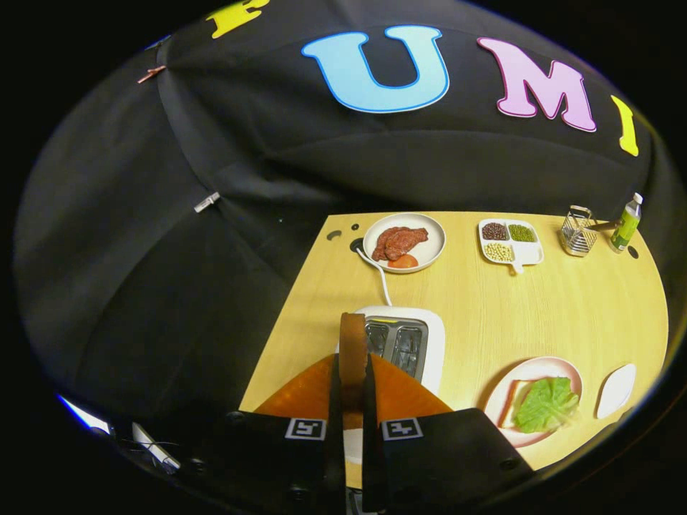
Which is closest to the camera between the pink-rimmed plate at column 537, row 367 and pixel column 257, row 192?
pink-rimmed plate at column 537, row 367
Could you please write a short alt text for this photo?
A robot gripper reaches over a wooden table set with food and a kitchen appliance, in front of a black cloth backdrop with colorful letters.
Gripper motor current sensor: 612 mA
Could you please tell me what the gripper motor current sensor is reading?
It reads 612 mA.
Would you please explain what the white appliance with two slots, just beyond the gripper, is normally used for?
It is a toaster, normally used for browning slices of bread.
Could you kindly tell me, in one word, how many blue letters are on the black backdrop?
One
